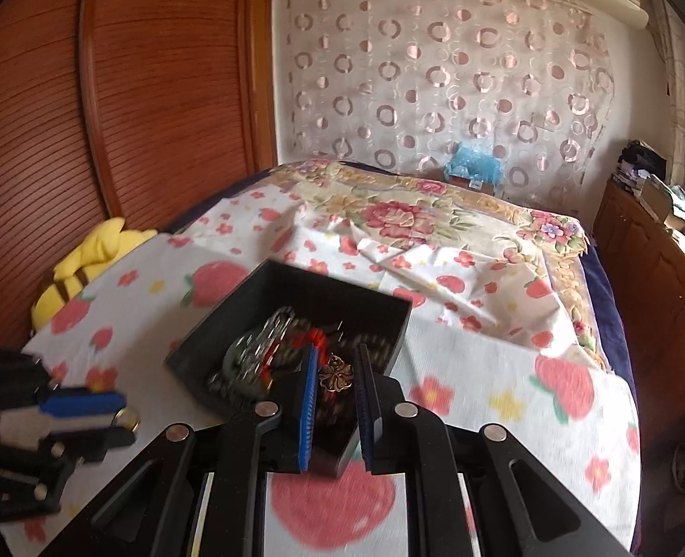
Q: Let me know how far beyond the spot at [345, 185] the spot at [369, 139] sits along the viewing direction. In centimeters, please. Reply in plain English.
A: Behind the spot at [345, 185], at a greater camera distance, sits the spot at [369, 139], by 65.2 cm.
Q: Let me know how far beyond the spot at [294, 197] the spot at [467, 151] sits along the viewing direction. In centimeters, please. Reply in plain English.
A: Behind the spot at [294, 197], at a greater camera distance, sits the spot at [467, 151], by 60.8 cm.
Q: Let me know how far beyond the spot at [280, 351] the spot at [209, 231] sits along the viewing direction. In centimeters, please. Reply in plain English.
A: Behind the spot at [280, 351], at a greater camera distance, sits the spot at [209, 231], by 55.9 cm.
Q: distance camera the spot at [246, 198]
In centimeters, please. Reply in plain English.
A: The spot at [246, 198] lies at roughly 97.6 cm from the camera.
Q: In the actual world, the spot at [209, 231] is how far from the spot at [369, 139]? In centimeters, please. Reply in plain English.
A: The 3D distance between the spot at [209, 231] and the spot at [369, 139] comes to 150.0 cm.
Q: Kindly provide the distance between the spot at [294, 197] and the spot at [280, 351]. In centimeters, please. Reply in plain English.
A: As the crow flies, the spot at [294, 197] to the spot at [280, 351] is 92.0 cm.
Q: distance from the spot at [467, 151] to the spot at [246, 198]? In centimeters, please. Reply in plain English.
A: Taking depth into account, the spot at [467, 151] and the spot at [246, 198] are 146.3 cm apart.
